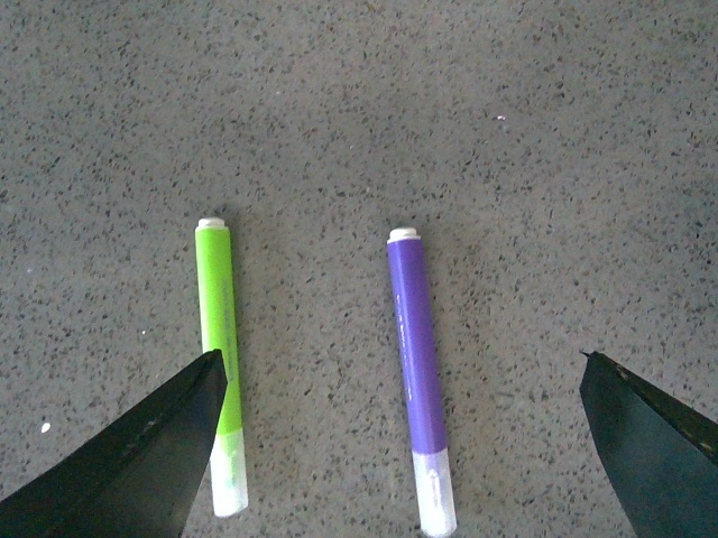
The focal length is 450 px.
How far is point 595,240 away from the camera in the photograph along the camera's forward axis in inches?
7.70

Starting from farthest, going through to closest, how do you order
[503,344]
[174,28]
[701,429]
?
[174,28], [503,344], [701,429]

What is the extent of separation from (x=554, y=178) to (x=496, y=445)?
120 mm

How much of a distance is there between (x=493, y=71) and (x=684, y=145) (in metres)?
0.091

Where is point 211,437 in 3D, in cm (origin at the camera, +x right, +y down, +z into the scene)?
(-3.1, 3.4, 9.3)

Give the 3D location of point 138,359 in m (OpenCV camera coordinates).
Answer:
(-0.101, 0.039, 0.204)

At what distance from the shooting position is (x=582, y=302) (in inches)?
7.63

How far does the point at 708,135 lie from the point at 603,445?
175 mm

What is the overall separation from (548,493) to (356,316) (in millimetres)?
111

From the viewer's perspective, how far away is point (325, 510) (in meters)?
0.194

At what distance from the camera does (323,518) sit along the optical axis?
0.635 ft

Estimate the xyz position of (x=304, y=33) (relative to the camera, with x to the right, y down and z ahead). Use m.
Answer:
(-0.026, -0.117, 0.214)

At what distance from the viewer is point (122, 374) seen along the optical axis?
0.204 m

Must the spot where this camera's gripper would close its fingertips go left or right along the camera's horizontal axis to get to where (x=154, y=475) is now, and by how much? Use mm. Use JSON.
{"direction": "left", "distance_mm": 42}

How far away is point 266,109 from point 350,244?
7.7cm

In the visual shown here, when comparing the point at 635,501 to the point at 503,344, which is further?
the point at 503,344

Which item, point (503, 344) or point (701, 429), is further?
point (503, 344)

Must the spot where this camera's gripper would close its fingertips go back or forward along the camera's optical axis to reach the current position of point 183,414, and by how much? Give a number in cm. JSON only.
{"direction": "back", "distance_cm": 2.2}

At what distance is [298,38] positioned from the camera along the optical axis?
21.4 centimetres

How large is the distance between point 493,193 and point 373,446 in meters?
0.124

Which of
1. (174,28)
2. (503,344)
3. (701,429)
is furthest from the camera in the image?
(174,28)

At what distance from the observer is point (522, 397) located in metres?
0.192

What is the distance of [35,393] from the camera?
20.6 centimetres

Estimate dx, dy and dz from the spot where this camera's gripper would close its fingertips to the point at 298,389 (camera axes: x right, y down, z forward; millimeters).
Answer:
(-35, 29, 97)

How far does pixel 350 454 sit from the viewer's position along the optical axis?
0.640 ft

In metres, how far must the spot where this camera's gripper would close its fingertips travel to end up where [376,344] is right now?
0.097
